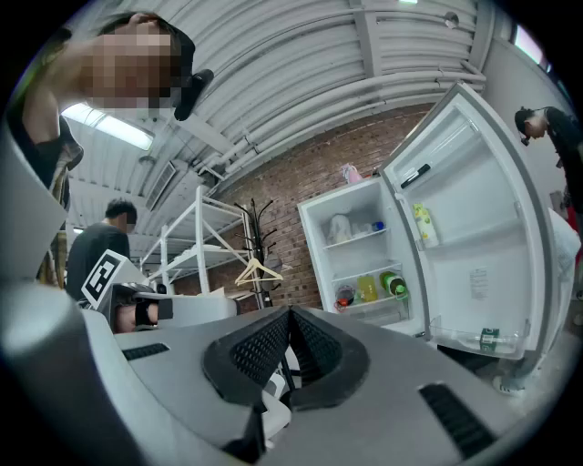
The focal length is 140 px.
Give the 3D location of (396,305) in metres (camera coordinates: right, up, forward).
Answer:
(0.575, -0.392, 0.598)

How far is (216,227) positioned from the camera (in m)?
1.62

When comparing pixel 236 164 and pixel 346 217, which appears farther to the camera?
pixel 236 164

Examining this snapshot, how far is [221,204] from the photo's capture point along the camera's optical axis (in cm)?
136.5

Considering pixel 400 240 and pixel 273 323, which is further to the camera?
pixel 400 240

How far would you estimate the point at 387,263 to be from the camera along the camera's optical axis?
893 millimetres

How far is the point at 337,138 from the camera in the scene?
135.4 centimetres

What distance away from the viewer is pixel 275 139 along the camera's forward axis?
1.36 meters

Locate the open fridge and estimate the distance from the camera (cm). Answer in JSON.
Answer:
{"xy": [356, 258], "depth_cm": 99.6}

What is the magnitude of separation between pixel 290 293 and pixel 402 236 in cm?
109.9

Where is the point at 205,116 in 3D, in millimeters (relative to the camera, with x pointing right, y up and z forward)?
(-1019, 1385, 1181)

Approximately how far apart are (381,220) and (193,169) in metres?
2.29

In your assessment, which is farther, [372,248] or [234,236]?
[234,236]

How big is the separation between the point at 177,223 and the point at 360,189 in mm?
1656

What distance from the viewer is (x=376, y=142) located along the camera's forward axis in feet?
3.83

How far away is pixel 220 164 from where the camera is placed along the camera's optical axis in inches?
59.86

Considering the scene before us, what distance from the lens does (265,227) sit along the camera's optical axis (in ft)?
5.05

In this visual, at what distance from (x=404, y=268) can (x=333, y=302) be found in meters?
0.43

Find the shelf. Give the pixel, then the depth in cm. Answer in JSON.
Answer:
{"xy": [366, 306], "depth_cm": 68.7}
